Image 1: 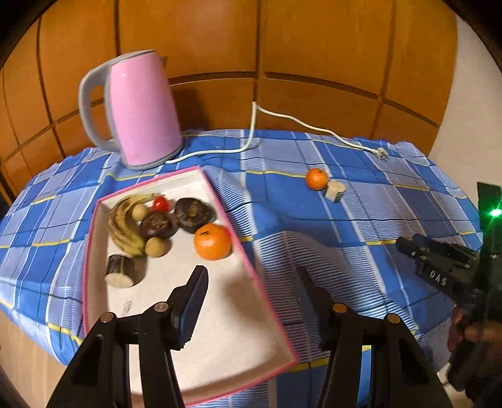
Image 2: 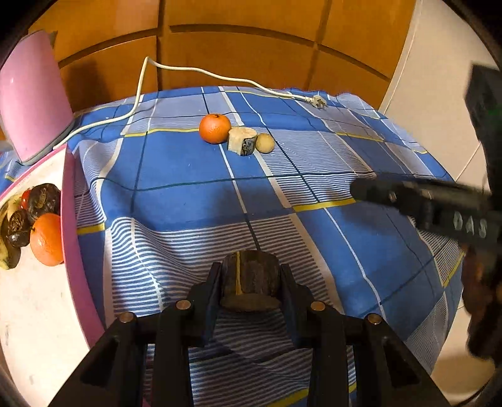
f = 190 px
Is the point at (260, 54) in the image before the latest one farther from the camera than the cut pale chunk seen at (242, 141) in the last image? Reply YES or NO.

YES

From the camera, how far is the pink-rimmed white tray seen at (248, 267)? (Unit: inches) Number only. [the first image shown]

7.0

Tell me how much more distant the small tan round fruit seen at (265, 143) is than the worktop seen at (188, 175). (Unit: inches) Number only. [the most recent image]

1.3

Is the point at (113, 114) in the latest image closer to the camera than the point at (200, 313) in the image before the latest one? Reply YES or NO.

NO

